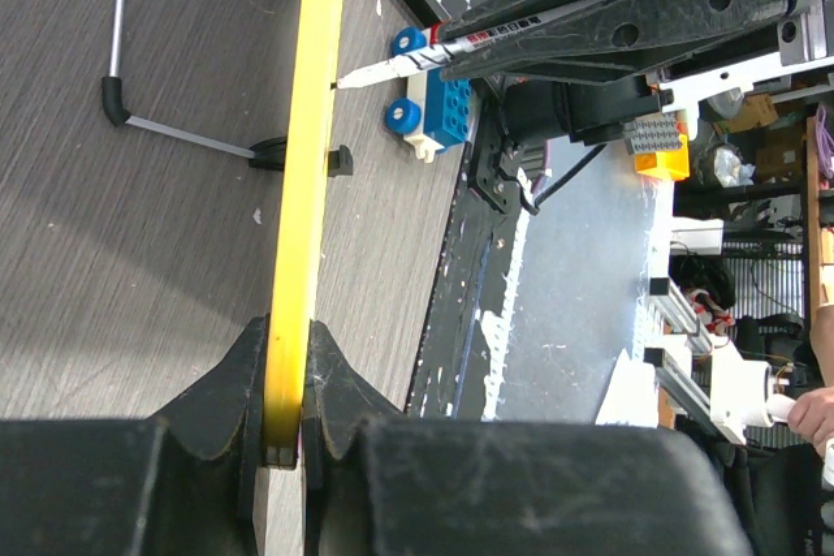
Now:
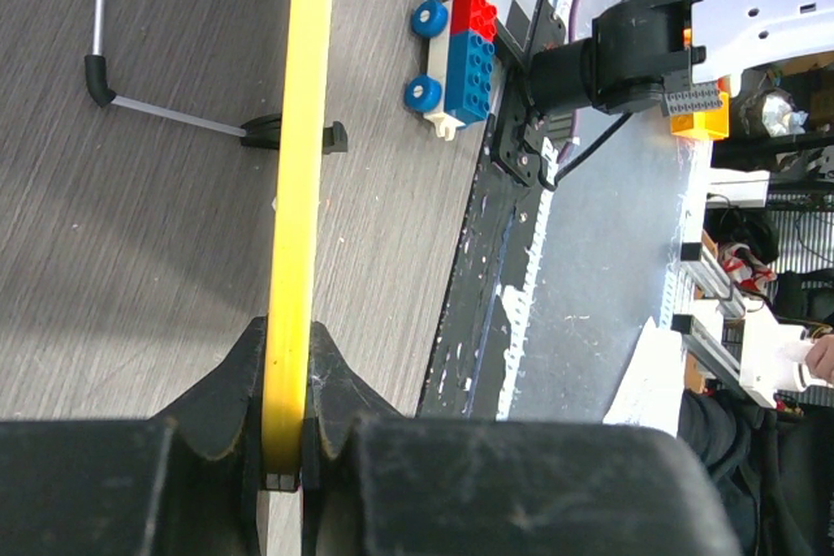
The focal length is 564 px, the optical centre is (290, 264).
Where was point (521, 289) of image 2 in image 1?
[499, 315]
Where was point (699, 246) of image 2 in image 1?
[666, 281]
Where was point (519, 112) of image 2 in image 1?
[495, 141]
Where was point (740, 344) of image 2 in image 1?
[708, 381]
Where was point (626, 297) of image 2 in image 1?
[600, 328]
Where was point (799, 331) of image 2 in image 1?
[763, 367]
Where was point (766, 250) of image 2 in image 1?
[725, 296]
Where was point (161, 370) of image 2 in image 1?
[136, 381]
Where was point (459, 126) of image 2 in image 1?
[438, 149]
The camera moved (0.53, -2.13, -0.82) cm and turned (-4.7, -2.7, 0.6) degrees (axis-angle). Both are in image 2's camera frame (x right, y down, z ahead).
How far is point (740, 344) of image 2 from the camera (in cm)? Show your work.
In image 1: (708, 381)
Lens distortion: small
Corrected for the turn = (708, 381) rotated by (4.7, 2.7, -0.6) degrees = (746, 332)
Shift in y = 332 − 344 = -12 px
Pixels from centre = 332 − 264 = 68 px
Depth = (focal length × move down − pixels from centre × move ahead) / shift = (564 × (-2.13) − 68 × (-0.82)) / (-12) = (-1201.32 − (-55.76)) / (-12) = -1145.56 / (-12) = 95.5 cm
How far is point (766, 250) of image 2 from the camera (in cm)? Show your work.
In image 1: (725, 296)
Lens distortion: small
Corrected for the turn = (725, 296) rotated by (4.7, 2.7, -0.6) degrees = (769, 245)
Shift in y = 245 − 250 = -5 px, too small to triangulate
Estimated depth ≈ 286.9 cm
